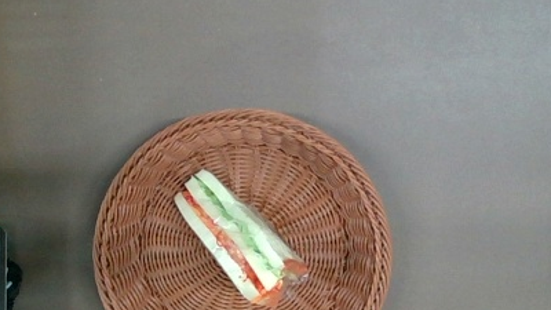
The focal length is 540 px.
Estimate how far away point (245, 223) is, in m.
0.48
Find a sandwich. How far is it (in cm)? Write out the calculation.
Location: (237, 237)
Endpoints: (214, 257), (257, 216)
Span in pixels = sqrt((257 - 214)^2 + (257 - 216)^2) = 59 px
Real span: about 5.3 cm
Distance = focal length * real span / span in pixels = 540 * 5.3 / 59 = 48.5 cm
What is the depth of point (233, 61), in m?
0.56
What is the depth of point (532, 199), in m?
0.57
